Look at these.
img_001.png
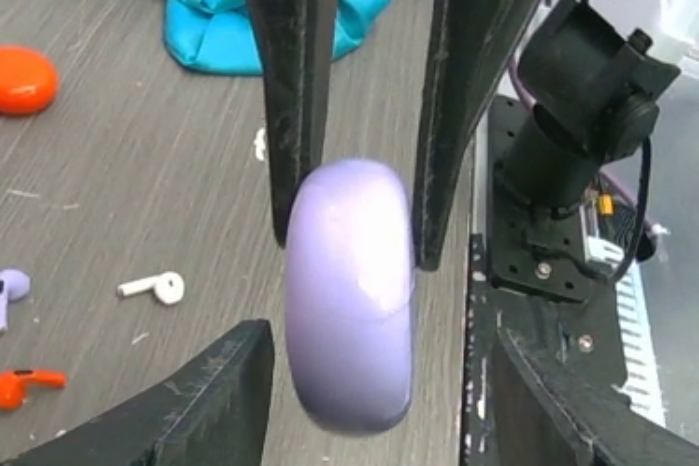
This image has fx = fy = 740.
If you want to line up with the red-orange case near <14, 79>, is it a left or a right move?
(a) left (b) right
a

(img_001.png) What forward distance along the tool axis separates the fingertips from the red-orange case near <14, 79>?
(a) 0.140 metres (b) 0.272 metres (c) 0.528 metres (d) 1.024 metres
b

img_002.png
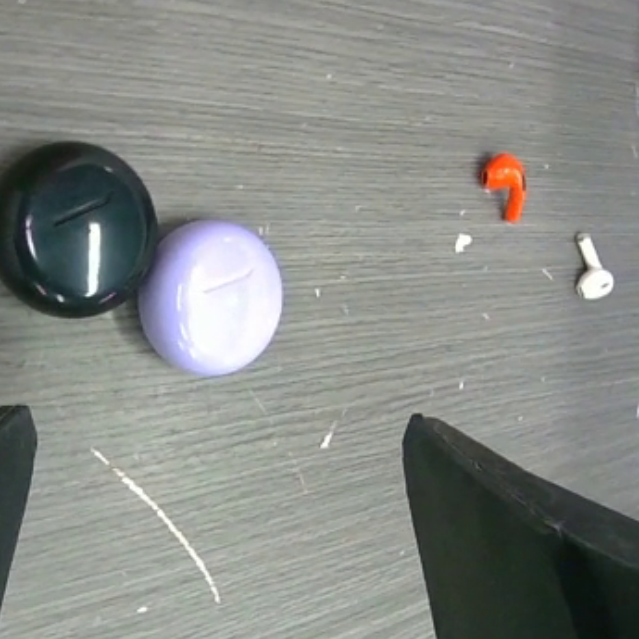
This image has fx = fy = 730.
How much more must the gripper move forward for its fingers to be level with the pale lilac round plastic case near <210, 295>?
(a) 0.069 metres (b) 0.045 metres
a

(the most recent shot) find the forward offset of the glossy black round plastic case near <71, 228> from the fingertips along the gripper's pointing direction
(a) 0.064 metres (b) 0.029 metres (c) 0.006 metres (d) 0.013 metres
a

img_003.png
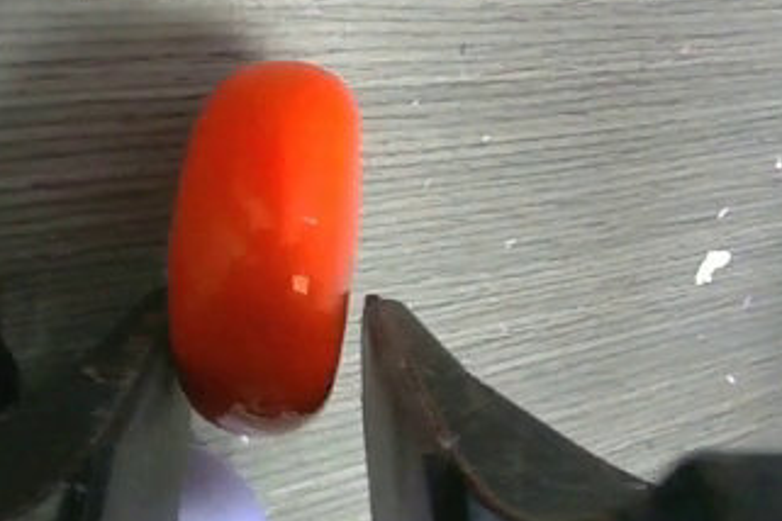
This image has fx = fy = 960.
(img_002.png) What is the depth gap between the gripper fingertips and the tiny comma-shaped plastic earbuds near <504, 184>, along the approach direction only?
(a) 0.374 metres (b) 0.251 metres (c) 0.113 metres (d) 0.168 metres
d

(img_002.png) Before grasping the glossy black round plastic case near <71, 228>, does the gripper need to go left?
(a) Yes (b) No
a

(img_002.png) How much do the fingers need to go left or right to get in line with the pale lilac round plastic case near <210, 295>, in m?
0.003 metres to the left

